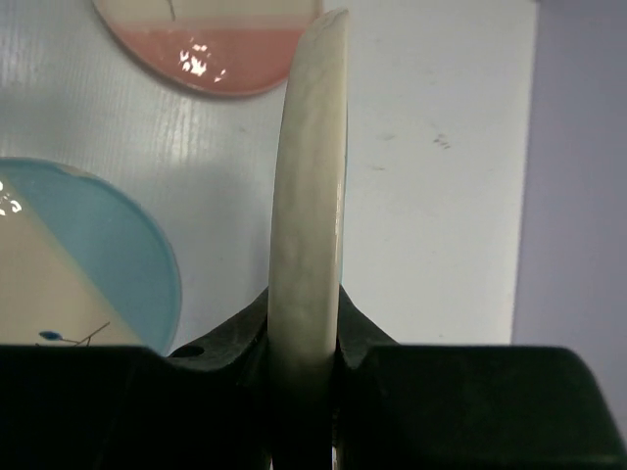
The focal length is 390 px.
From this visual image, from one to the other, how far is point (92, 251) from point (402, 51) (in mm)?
377

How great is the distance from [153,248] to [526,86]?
54.6 cm

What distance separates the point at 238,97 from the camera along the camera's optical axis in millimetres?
347

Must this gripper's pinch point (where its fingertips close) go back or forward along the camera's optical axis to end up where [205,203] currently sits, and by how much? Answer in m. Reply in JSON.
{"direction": "forward", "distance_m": 0.187}

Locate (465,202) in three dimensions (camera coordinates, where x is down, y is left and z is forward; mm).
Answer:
(-40, -186, 495)

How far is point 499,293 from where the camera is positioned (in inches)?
20.93

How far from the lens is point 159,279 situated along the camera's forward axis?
1.025ft

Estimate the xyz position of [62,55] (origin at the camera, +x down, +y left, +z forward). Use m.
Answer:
(-0.132, 0.192, 0.282)

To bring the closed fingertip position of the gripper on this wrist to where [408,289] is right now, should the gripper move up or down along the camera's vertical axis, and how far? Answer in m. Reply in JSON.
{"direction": "down", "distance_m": 0.047}

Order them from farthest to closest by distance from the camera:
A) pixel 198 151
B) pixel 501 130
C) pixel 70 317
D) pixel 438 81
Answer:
pixel 501 130, pixel 438 81, pixel 198 151, pixel 70 317

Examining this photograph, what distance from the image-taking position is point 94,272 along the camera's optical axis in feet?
0.951

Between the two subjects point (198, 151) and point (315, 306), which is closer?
point (315, 306)

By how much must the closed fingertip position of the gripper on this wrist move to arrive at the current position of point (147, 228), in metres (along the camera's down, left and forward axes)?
(-0.022, 0.133, 0.157)

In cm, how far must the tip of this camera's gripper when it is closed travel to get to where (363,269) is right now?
27.6

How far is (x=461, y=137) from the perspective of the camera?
488mm

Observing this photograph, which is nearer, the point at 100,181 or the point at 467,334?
the point at 100,181

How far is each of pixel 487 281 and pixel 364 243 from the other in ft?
0.688

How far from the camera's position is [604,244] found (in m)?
0.467

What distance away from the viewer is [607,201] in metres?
0.468

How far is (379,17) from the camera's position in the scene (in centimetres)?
42.2

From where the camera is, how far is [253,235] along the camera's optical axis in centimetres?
35.8

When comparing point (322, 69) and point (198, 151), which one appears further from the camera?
point (198, 151)

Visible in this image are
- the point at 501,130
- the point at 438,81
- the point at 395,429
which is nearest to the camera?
the point at 395,429

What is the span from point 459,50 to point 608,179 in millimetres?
244

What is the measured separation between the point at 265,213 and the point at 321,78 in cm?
28.6

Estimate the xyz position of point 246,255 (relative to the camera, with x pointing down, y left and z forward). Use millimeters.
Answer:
(20, 69, 355)

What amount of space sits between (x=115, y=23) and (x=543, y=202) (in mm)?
544
